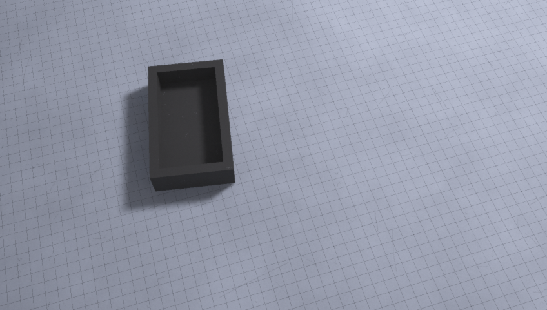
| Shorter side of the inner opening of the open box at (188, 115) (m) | 0.045 |
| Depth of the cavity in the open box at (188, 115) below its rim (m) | 0.015 |
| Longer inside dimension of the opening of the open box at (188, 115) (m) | 0.083 |
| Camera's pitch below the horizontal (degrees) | 62 |
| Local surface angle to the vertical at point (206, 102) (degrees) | 90 |
